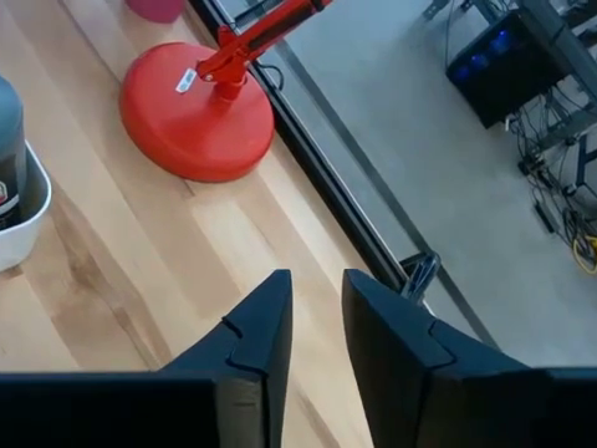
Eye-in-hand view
How much depth separates pixel column 177, row 86 from pixel column 478, row 102? (Unit: m)
2.09
Please give distance of pixel column 571, row 271 from pixel column 478, row 102. (Unit: m)
1.11
Depth to pixel column 379, row 112, please. (Unit: m)
2.02
Tell me which of pixel column 387, row 427 and pixel column 455, row 224 sits nearer to the lens.
pixel column 387, row 427
camera to pixel column 571, row 271 distance pls
(Unit: m)
2.30
